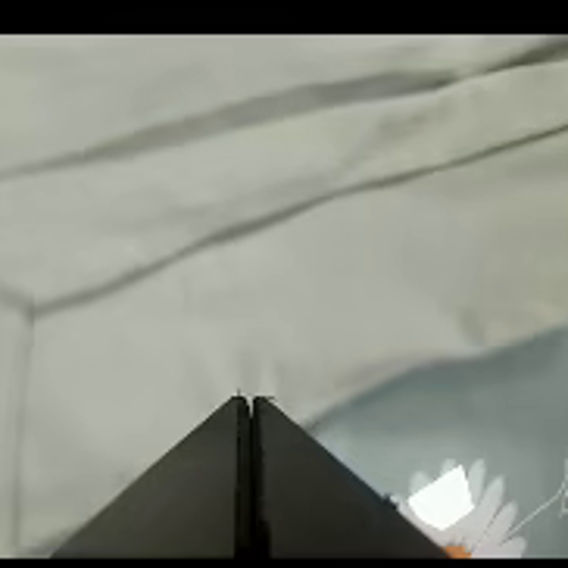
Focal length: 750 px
Input: How far does the camera sit from pixel (188, 138)?
(a) 15 centimetres
(b) 29 centimetres
Output: b
Input: For this image, determine the depth of pixel (238, 157).
(a) 47 centimetres
(b) 30 centimetres
Output: b
Input: which of pixel (298, 235) and pixel (73, 369) does the camera see from farther away
(a) pixel (73, 369)
(b) pixel (298, 235)
Output: b
Input: the camera and pixel (369, 319) more than 20 centimetres apart?
(a) No
(b) Yes
Output: b
Input: How much distance separates the camera from pixel (347, 76)?
(a) 20 centimetres
(b) 33 centimetres
(c) 55 centimetres
(d) 12 centimetres
Output: b
Input: Could you estimate how far pixel (469, 185) is from the camera?
(a) 60 centimetres
(b) 38 centimetres
(c) 24 centimetres
(d) 96 centimetres
Output: b
Input: Could you work out the distance between pixel (238, 157) and pixel (73, 369)?
(a) 5 centimetres
(b) 11 centimetres
Output: b
